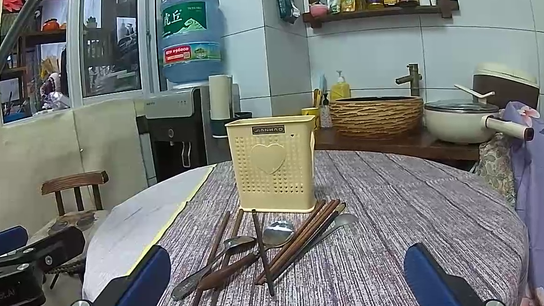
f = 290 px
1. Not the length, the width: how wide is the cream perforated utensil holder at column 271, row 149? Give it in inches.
5.3 inches.
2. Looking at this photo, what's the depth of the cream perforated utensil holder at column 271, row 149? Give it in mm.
465 millimetres.
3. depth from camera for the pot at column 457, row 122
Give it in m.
0.794 metres.
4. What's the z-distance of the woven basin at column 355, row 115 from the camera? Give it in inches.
39.4 inches.
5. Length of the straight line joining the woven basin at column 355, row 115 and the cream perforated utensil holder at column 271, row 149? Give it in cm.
61.7 centimetres.
